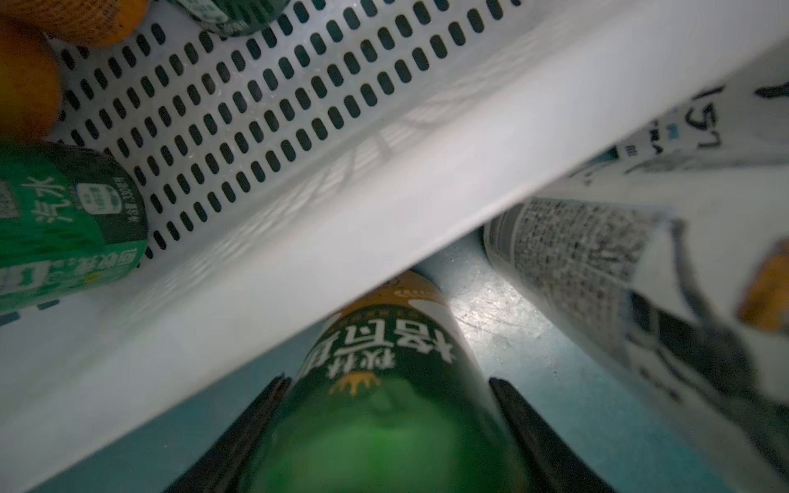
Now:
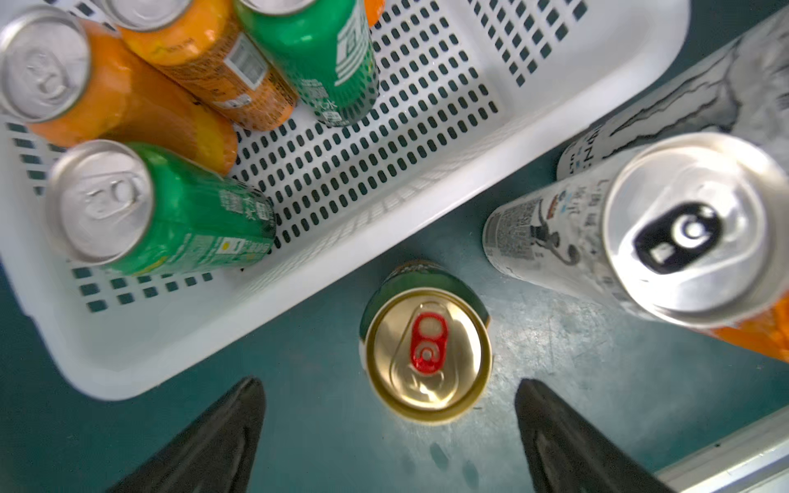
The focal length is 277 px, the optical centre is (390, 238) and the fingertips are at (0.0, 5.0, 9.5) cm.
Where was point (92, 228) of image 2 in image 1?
out of view
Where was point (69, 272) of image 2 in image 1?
out of view
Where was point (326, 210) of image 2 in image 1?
[232, 188]
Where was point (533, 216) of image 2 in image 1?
[644, 266]
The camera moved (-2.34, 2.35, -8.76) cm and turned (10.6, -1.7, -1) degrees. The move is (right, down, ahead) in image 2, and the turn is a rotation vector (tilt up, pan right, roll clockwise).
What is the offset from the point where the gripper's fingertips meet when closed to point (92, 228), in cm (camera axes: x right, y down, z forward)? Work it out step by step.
In image 1: out of view, so can't triangulate
Depth by eye ≈ 12.6 cm
Right of the camera = (x - centre x) · depth / focal length = (92 - 390) · 12.6 / 277 = -13.6 cm
Down from the camera = (y - centre y) · depth / focal length = (228 - 238) · 12.6 / 277 = -0.5 cm
Offset = (right, down, depth) - fingertips = (-13.6, -0.5, 12.6) - (0.0, 5.0, 9.5) = (-13.6, -5.5, 3.1) cm
Is that point where the fingertips would close? no
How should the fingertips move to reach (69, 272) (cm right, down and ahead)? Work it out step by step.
In image 1: out of view, so can't triangulate
Depth by eye ≈ 15.5 cm
Right of the camera ≈ -18.1 cm
Down from the camera ≈ 1.8 cm
Offset = (right, down, depth) - fingertips = (-18.1, 1.8, 15.5) - (0.0, 5.0, 9.5) = (-18.1, -3.2, 6.0) cm
Is that point where the fingertips would close? no
